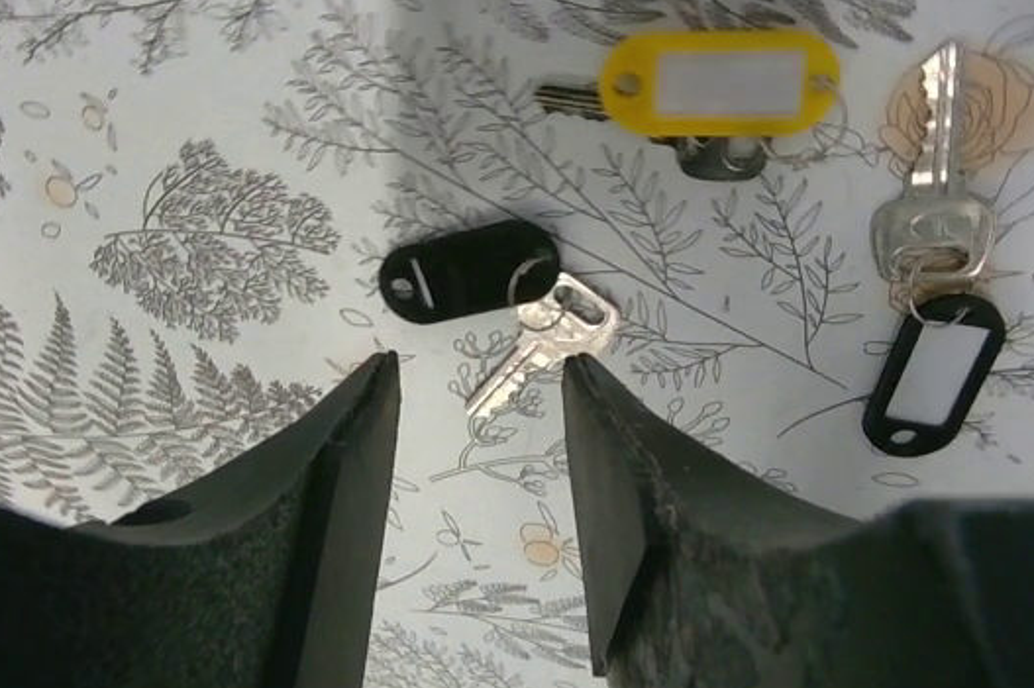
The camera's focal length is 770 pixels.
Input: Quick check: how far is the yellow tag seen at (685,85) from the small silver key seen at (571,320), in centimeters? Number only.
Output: 6.6
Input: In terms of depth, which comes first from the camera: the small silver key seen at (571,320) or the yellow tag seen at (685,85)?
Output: yellow tag
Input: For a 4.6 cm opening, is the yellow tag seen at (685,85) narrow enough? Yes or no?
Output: yes
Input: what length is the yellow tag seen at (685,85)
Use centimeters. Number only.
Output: 4.9
